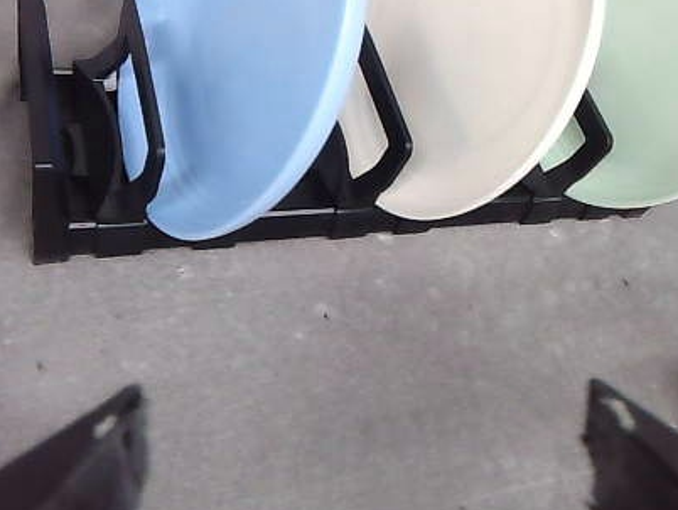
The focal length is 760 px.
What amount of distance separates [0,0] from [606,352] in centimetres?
43.1

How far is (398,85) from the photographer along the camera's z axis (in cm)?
46.3

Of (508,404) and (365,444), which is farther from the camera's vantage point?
(508,404)

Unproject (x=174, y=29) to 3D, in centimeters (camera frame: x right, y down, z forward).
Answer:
(-9.4, -12.9, 43.8)

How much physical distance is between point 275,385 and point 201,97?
162 millimetres

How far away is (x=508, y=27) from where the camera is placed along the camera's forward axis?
412mm

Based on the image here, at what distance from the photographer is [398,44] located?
46.6cm

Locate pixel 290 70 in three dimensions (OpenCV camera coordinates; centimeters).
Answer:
(-2.3, -8.7, 35.9)

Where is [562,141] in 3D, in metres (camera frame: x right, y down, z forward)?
(0.149, -0.076, 0.503)

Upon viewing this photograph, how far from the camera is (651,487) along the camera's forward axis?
0.326 ft

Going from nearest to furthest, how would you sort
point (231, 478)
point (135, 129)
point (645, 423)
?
1. point (645, 423)
2. point (231, 478)
3. point (135, 129)

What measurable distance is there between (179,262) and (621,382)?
0.897 ft

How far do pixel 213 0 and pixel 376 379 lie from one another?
227mm

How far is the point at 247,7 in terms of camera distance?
1.308ft

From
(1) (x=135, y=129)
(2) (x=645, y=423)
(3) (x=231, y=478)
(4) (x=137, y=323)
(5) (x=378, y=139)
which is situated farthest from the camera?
(5) (x=378, y=139)

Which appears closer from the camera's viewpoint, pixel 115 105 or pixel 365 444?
pixel 365 444

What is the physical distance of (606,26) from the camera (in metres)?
0.52

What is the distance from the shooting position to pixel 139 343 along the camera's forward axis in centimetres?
39.0

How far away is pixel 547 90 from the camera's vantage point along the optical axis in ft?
1.26

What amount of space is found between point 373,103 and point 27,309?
0.21 metres

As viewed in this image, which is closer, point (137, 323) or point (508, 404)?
point (137, 323)

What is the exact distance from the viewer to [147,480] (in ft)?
1.17

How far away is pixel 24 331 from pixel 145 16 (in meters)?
0.18
